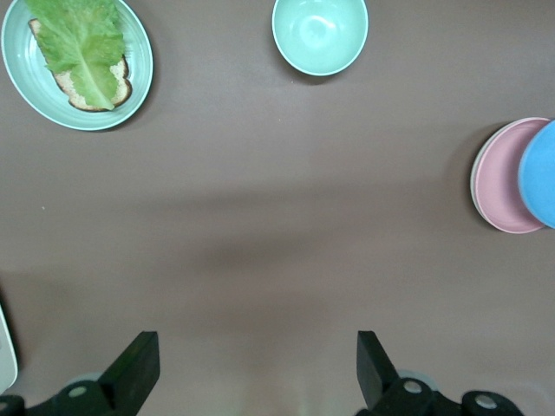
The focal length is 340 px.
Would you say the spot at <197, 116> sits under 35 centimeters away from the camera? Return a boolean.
false
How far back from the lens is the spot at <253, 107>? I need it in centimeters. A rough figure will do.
Roughly 53 centimeters from the viewpoint.
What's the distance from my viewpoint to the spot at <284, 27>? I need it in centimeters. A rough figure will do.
Approximately 48 centimeters.
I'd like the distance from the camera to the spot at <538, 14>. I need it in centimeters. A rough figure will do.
53 centimeters or so.
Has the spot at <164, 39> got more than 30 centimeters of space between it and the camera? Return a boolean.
true
